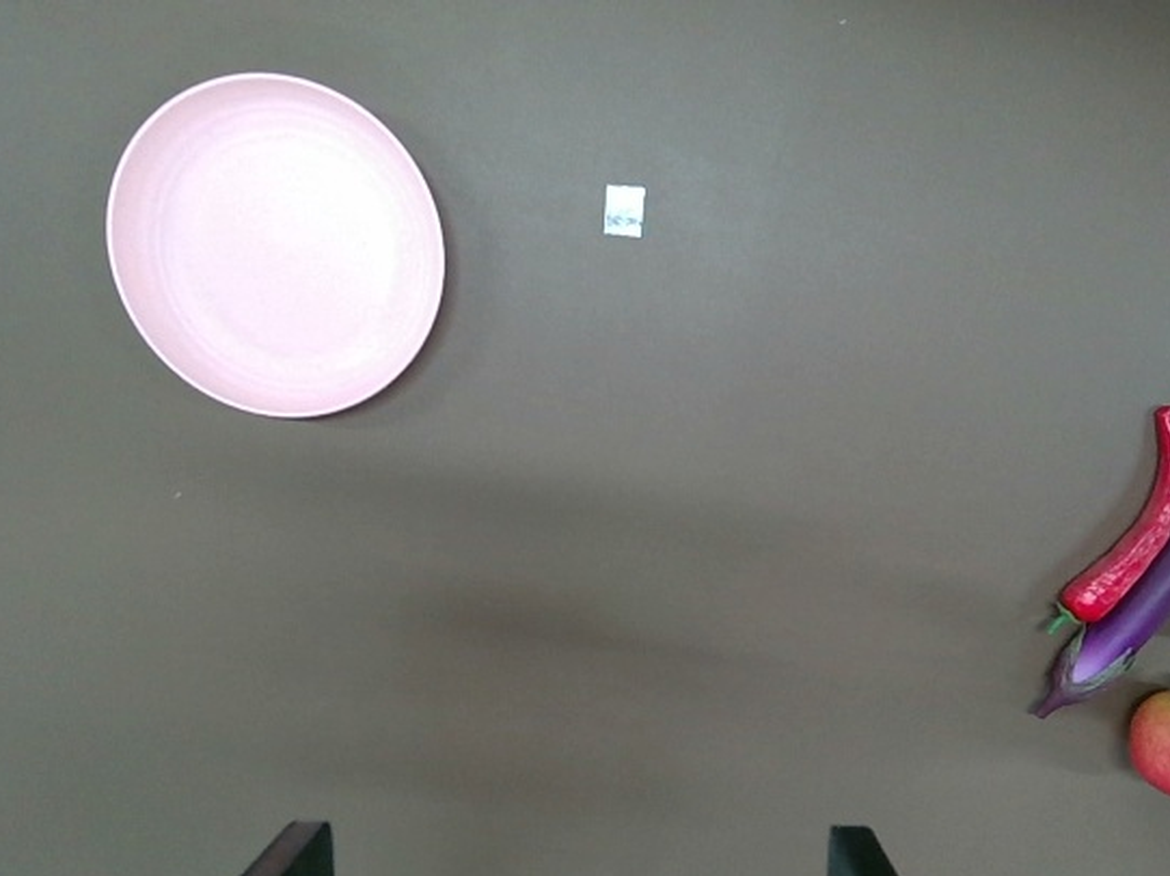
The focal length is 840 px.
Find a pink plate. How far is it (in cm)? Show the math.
Location: (277, 236)
Edge pixels: (162, 358), (388, 132)
Size in the image = √((388 - 162)² + (358 - 132)²) = 320 px
True size ≈ 19.9 cm
Depth = focal length · true size / size in the image = 840 · 19.9 / 320 = 52.2 cm
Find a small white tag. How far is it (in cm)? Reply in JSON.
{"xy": [622, 221], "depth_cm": 53.2}
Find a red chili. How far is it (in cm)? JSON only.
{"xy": [1108, 581], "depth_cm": 58.0}
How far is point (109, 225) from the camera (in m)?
0.496
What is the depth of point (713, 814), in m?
0.638
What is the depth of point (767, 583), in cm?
59.5
